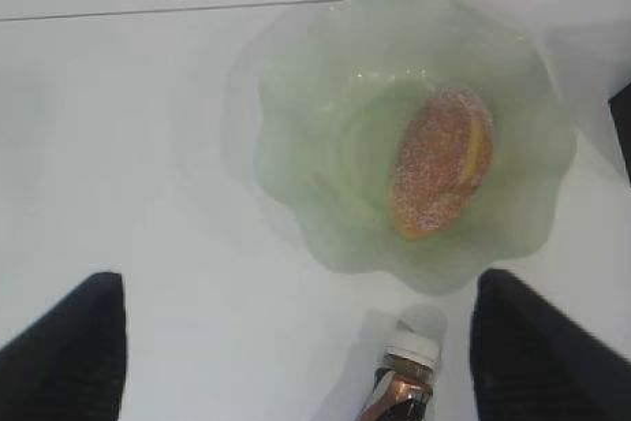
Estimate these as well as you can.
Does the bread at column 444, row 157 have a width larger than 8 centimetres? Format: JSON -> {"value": false}
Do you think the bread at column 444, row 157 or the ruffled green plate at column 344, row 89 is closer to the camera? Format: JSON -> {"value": "bread"}
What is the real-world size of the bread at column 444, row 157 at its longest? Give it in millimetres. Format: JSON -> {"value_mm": 113}
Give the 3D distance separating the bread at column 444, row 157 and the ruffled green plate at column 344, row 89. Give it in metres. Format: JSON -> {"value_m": 0.108}
